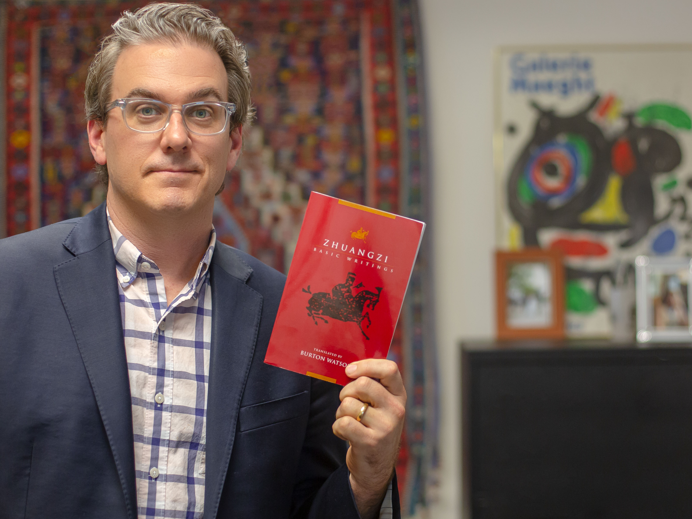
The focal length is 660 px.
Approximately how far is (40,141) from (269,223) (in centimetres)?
96

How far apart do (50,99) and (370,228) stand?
1.96 m

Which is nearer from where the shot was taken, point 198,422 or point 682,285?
point 198,422

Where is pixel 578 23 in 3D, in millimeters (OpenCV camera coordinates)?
(938, -952, 2684)

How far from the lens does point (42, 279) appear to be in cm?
117

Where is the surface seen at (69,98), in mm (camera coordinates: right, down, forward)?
(-1095, -638, 2582)

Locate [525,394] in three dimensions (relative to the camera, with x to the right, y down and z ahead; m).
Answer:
(0.59, 0.44, 2.20)

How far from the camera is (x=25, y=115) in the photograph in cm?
257

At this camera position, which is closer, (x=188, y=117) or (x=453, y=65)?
(x=188, y=117)

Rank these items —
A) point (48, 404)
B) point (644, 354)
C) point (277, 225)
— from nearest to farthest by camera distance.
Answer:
point (48, 404)
point (644, 354)
point (277, 225)

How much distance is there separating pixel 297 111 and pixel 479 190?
2.61 feet

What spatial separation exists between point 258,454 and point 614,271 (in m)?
1.86

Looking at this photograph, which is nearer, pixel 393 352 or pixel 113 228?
pixel 113 228

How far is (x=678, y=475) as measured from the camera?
7.22ft

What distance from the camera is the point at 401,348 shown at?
2.60 metres

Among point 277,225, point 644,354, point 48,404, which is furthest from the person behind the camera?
point 277,225

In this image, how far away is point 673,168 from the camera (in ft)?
8.60

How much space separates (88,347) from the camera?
44.2 inches

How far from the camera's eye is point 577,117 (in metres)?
2.62

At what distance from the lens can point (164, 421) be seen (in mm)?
1166

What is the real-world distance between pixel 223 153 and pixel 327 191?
4.51 ft

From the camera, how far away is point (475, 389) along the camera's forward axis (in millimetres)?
2203

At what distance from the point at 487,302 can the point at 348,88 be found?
102cm
